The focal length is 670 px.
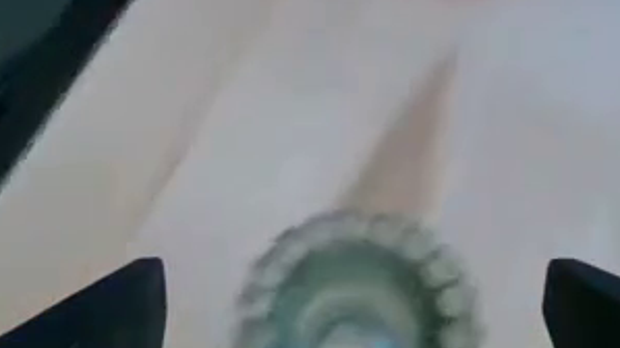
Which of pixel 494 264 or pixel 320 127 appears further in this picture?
pixel 320 127

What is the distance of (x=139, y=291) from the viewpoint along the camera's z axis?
0.09 m

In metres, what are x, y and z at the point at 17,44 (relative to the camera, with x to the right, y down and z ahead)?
(-0.108, -0.048, 0.247)

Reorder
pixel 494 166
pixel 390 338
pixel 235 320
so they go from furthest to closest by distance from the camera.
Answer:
pixel 494 166 → pixel 235 320 → pixel 390 338

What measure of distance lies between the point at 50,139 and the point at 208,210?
2.42 inches

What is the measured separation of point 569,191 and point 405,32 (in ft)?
0.26

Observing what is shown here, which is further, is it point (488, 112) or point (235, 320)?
point (488, 112)

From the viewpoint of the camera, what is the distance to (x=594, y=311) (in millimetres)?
92

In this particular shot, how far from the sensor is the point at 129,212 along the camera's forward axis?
8.42 inches

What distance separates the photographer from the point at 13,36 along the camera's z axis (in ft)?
0.82

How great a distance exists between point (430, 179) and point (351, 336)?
4.54 inches

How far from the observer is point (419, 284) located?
0.372 feet

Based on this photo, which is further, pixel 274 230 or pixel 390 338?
pixel 274 230

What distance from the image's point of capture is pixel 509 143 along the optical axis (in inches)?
8.77

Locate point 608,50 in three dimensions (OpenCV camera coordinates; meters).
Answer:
(0.106, -0.044, 0.240)

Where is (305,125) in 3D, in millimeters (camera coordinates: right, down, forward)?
(-1, -16, 228)

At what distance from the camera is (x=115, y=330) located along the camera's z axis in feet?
0.27

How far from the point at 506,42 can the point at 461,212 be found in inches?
2.79

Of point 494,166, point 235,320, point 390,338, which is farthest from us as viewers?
point 494,166

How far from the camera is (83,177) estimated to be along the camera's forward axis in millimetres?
220

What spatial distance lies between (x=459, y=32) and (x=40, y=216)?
157 millimetres

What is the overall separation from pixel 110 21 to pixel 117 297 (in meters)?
0.18

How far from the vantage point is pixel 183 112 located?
0.757ft
